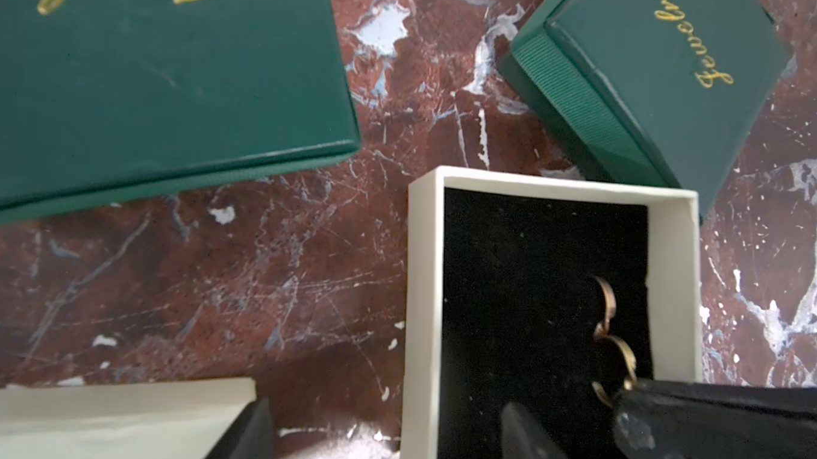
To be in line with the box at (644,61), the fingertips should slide 82 millimetres right.
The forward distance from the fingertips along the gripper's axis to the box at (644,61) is 72 millimetres.
